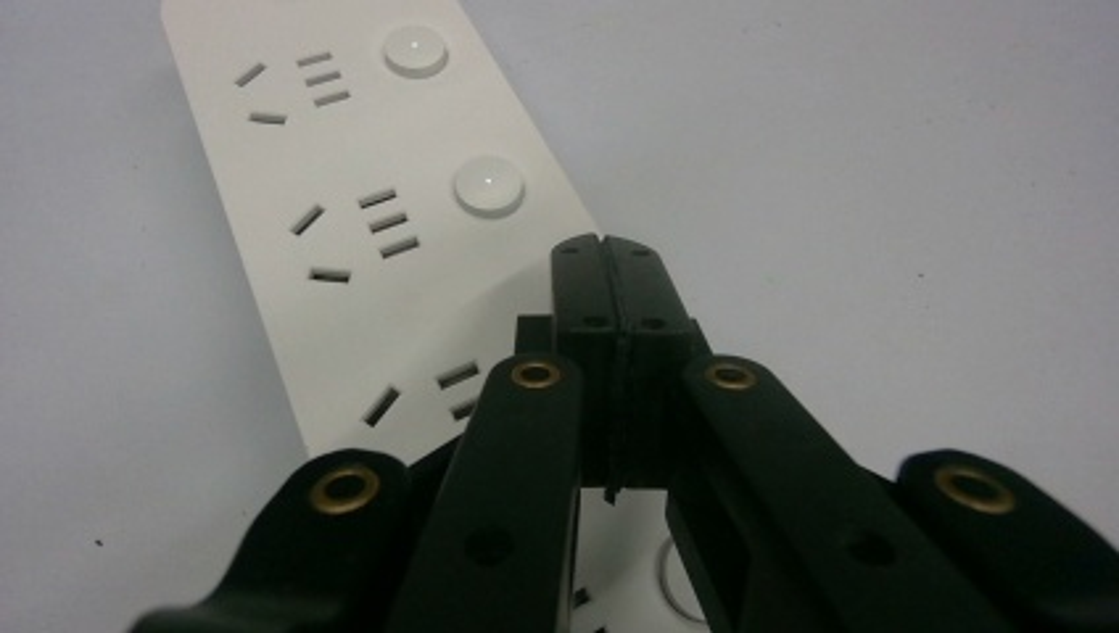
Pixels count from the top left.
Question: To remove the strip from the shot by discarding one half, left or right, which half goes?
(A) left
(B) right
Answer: A

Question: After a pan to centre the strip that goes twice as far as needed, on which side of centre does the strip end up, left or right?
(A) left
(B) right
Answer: B

